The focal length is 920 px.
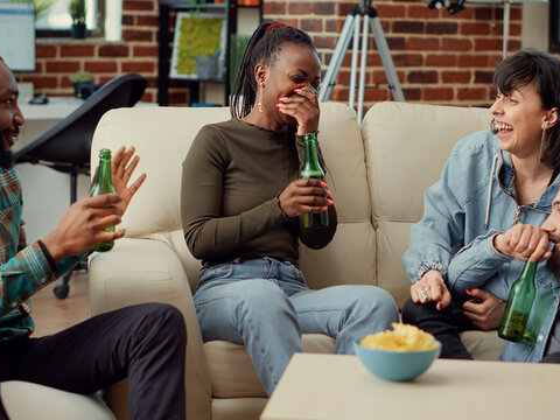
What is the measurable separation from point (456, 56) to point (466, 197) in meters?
2.47

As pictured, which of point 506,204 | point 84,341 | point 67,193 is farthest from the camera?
point 67,193

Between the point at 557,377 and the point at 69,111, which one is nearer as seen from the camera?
the point at 557,377

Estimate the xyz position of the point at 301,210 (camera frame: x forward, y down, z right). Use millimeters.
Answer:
(2181, 1, 51)

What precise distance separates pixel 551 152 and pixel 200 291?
951mm

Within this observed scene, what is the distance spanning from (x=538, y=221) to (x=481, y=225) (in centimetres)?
15

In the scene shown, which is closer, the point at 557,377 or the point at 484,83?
the point at 557,377

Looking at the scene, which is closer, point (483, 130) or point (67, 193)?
point (483, 130)

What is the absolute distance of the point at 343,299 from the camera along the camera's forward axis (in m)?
2.17

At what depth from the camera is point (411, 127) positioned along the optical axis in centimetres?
274

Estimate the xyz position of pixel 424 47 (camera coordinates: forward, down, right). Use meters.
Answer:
(4.61, -0.82, 0.72)

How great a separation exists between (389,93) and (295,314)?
8.63ft

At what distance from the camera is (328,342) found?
2196 mm

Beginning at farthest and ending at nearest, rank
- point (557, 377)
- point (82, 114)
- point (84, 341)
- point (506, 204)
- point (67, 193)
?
point (67, 193), point (82, 114), point (506, 204), point (84, 341), point (557, 377)

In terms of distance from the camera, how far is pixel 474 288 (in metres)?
2.30

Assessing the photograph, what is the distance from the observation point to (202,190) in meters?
2.31

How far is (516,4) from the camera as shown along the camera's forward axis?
190 inches

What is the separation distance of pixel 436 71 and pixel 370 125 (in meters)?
2.03

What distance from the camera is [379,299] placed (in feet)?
7.02

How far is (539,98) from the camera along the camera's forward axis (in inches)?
90.6

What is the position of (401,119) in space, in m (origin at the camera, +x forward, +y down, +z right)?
(2.75, -0.27, 0.37)

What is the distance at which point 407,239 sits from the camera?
2.68 meters

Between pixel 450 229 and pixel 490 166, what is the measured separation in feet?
0.64
